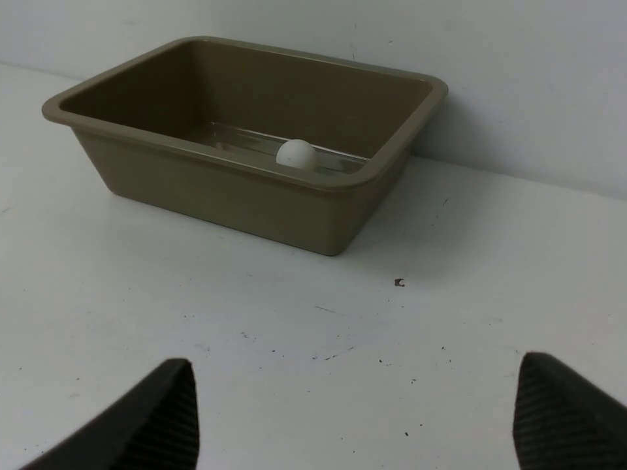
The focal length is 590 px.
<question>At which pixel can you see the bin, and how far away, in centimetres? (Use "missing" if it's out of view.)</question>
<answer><221, 188>, 49 cm</answer>
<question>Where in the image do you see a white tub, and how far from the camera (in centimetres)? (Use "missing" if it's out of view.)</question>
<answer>missing</answer>
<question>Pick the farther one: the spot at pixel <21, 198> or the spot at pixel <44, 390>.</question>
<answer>the spot at pixel <21, 198></answer>
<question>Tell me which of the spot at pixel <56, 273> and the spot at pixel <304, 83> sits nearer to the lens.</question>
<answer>the spot at pixel <56, 273></answer>
